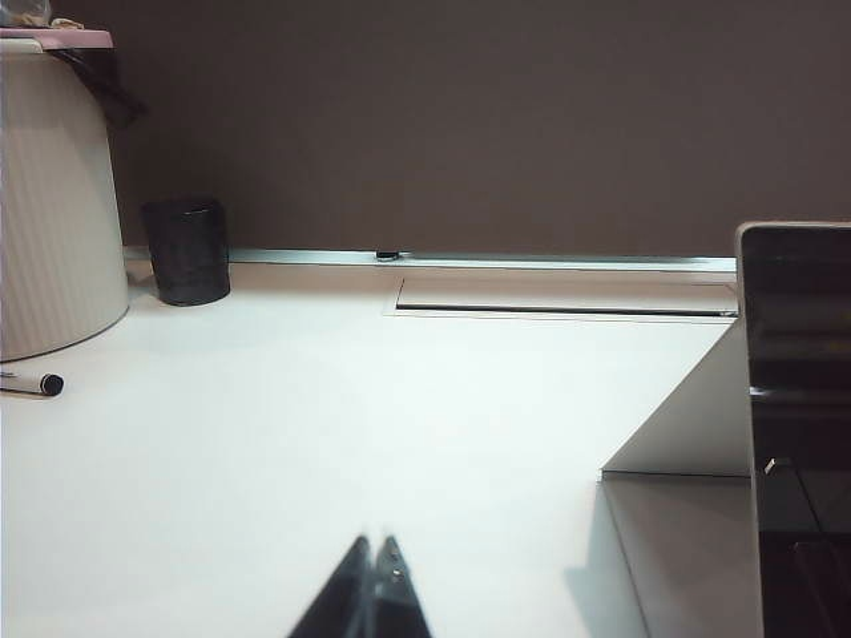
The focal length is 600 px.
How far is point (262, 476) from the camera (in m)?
0.387
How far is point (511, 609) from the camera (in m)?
0.295
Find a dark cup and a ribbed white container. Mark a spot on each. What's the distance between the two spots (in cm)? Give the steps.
Dark cup: at (186, 251), depth ≈ 62.2 cm
Ribbed white container: at (53, 201), depth ≈ 50.1 cm
Offset in the image plane ≈ 6.6 cm
Depth offset = 62.2 − 50.1 = 12.1 cm
Total distance = √(offset in the image plane² + depth offset²) = √(6.6² + 12.1²) = 13.8 cm
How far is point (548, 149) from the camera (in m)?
0.677
